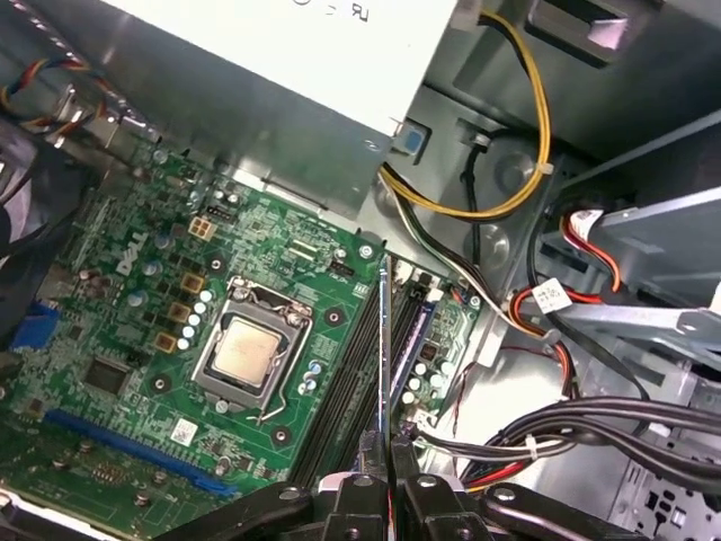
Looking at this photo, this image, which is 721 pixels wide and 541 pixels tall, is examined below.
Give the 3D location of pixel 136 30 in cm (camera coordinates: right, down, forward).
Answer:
(-6.6, -7.3, 13.2)

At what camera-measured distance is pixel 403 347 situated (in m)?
0.26

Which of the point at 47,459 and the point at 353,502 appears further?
the point at 47,459

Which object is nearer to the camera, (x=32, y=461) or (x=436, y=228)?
(x=32, y=461)

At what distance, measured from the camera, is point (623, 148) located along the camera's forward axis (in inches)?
9.89

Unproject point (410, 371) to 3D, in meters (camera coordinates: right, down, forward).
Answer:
(0.030, 0.055, 0.260)

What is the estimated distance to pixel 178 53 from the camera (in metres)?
0.14

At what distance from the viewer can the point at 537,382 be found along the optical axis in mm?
289

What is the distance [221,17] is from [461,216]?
15.4cm

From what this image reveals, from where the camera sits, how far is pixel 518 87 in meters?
0.24

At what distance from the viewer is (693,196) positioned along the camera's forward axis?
16.6cm

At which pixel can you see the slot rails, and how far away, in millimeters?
(348,372), 259 millimeters

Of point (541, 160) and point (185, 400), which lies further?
point (185, 400)

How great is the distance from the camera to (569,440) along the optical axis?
21.2 cm

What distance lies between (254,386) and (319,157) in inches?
5.52

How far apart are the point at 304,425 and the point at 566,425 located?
14.1 centimetres

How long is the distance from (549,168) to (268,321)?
16.7 centimetres

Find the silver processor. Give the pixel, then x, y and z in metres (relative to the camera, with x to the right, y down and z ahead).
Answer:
(249, 349), at (-0.062, 0.041, 0.253)

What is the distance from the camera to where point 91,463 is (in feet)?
0.71
